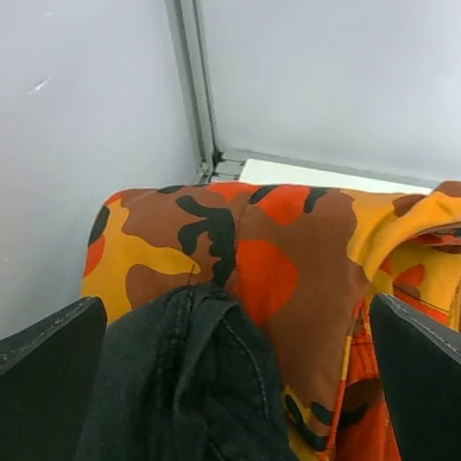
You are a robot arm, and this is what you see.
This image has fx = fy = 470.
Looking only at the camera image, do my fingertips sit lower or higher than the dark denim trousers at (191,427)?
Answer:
Higher
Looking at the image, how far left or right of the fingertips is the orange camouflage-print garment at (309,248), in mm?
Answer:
right by 42
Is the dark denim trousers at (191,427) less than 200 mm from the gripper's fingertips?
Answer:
Yes
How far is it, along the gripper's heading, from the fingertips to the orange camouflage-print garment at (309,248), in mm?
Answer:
89
